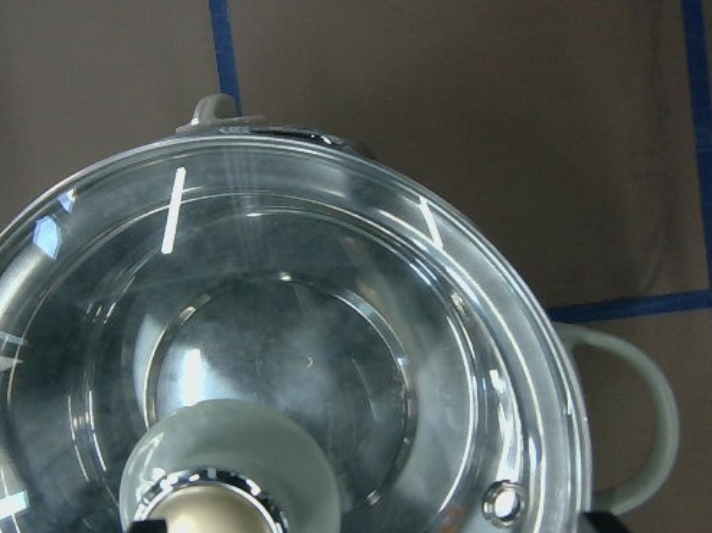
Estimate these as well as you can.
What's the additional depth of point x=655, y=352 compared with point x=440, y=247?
12.6 cm
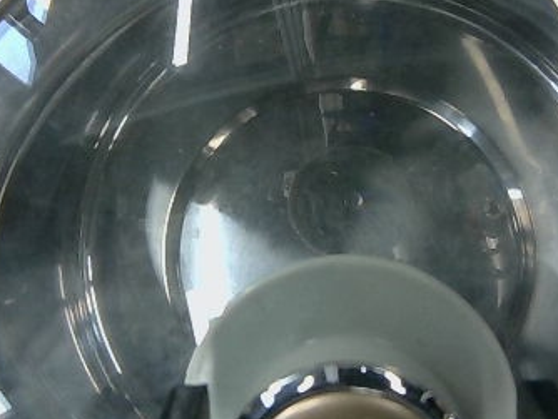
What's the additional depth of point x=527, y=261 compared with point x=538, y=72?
3.9 cm
